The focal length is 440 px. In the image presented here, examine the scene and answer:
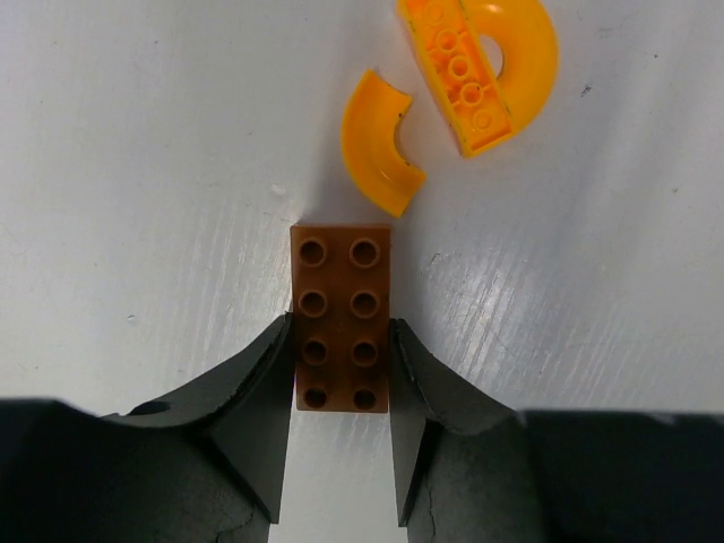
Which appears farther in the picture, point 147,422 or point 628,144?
point 628,144

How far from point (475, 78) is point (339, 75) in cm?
4.1

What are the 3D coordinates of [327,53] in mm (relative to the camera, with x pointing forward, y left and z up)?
(134, 10, 67)

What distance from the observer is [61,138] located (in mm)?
146

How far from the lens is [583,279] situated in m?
0.144

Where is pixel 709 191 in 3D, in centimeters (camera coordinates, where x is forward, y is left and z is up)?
(13.5, -10.8, 2.5)

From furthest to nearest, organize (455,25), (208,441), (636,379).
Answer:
(636,379) > (455,25) > (208,441)

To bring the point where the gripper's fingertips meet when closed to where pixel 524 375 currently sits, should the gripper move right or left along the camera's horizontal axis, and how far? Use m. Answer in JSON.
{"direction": "right", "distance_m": 0.063}

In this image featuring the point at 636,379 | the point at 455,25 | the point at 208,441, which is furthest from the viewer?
the point at 636,379

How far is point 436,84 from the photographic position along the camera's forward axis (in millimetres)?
127

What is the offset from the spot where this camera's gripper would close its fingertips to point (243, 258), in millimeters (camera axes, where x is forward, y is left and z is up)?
(1, 34, 23)

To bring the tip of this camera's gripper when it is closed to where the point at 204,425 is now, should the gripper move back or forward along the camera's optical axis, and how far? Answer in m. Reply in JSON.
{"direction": "back", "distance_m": 0.086}

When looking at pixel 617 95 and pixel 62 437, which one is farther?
pixel 617 95

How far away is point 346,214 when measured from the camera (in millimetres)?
145

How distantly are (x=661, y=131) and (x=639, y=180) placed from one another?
15mm

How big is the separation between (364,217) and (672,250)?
0.099 meters

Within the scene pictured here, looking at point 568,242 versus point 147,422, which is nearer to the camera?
point 147,422

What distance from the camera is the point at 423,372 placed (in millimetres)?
97

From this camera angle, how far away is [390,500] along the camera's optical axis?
0.551ft

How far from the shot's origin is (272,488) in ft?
0.350

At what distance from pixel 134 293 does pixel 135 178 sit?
40mm

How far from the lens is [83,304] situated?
0.159 m

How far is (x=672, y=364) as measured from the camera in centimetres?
14.8

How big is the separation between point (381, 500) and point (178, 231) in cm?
12.4

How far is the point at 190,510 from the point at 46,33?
15.4 centimetres

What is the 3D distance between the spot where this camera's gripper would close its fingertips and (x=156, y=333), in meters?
0.069

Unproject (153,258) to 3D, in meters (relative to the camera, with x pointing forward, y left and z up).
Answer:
(0.153, 0.072, 0.005)
